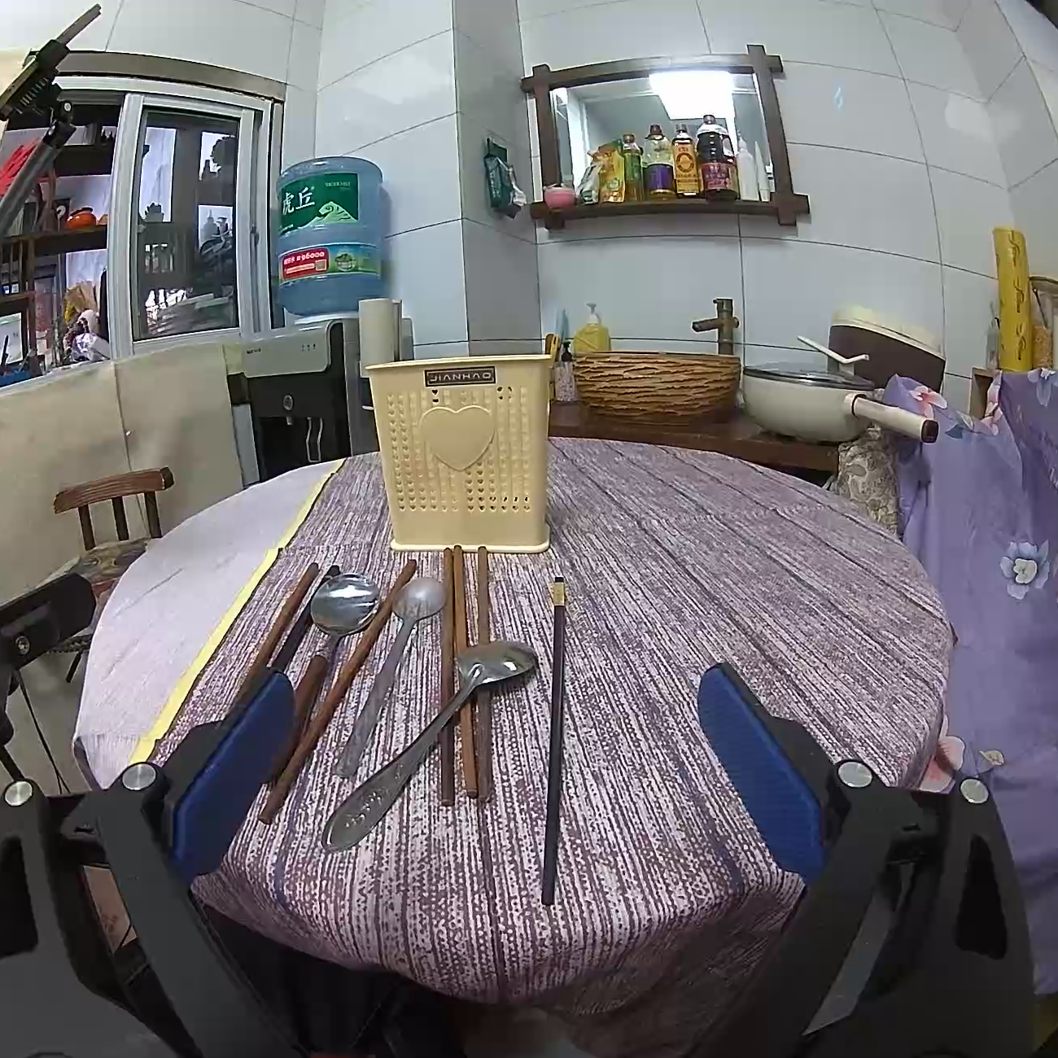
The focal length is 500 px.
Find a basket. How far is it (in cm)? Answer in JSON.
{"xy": [463, 424], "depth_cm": 37.0}
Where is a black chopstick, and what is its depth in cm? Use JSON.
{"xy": [558, 585], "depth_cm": 33.7}
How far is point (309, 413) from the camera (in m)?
1.019
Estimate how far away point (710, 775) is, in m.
0.176
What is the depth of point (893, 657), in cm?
22.2
